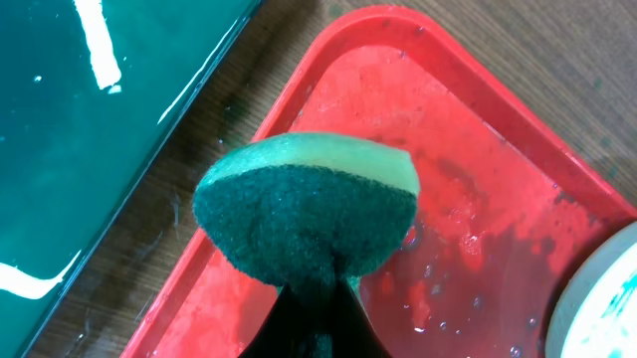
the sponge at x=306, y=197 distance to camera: 3 inches
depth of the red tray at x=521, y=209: 8 inches
